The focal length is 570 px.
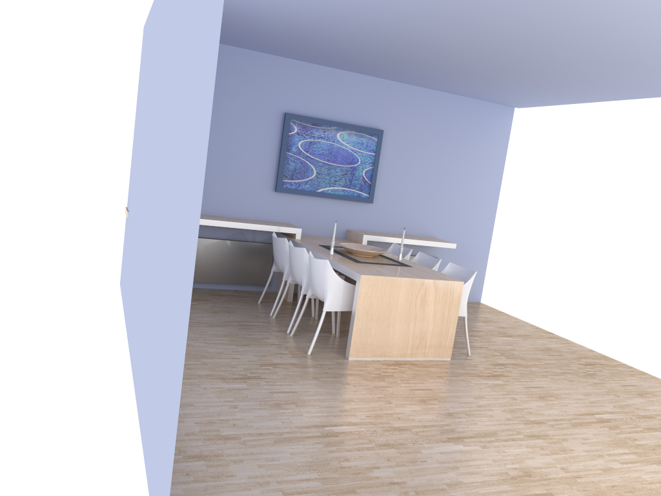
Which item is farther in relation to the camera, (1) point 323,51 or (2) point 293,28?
(1) point 323,51

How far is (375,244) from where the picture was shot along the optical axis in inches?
286

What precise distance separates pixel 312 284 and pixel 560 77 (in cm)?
311

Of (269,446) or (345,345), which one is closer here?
(269,446)

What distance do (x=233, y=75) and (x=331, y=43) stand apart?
4.47 ft

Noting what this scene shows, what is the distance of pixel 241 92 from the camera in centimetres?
633

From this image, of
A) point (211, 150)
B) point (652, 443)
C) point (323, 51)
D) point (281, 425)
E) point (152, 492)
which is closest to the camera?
point (152, 492)

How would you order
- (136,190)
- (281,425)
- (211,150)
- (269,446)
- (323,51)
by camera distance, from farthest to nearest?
(211,150) > (323,51) > (136,190) > (281,425) > (269,446)

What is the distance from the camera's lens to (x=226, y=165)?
6404mm

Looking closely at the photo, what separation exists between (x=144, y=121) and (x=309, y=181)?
2.43 meters

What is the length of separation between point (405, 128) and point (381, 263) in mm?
2447

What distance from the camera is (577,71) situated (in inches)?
203

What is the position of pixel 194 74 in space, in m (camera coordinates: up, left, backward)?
(0.68, 0.53, -2.23)

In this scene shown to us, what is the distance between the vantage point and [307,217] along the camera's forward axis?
686 centimetres

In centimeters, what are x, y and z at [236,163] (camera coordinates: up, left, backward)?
(95, 106, -644)

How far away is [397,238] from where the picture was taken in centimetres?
684

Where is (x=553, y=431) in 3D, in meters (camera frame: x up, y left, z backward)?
(-1.23, -1.49, -3.82)

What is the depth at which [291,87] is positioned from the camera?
6.52 m

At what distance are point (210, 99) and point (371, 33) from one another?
3.35 meters

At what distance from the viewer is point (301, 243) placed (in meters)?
6.09

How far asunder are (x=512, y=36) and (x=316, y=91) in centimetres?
278

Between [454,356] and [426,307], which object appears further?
[454,356]

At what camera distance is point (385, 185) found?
7.17 meters
